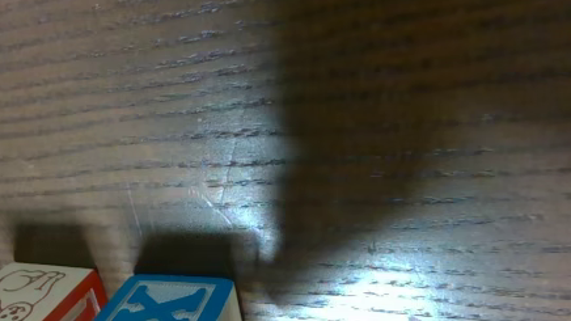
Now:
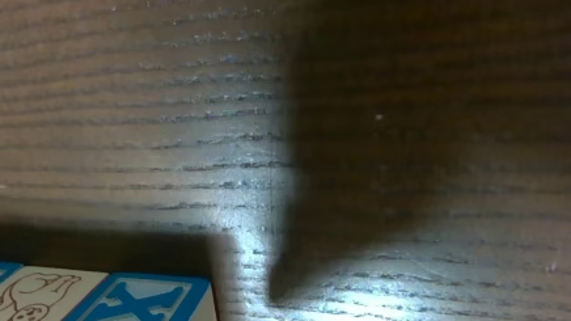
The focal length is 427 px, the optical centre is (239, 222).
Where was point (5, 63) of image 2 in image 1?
out of view
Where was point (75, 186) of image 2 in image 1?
out of view
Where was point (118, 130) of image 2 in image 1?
out of view
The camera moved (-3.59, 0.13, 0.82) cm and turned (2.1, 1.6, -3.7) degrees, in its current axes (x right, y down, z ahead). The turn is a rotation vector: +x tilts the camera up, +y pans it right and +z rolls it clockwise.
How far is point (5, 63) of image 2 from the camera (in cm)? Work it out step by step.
Same point in image 1: out of view, so can't triangulate
Depth by eye ≈ 10.0 cm
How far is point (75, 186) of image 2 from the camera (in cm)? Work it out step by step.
Same point in image 1: out of view, so can't triangulate
Depth by eye ≈ 11.0 cm
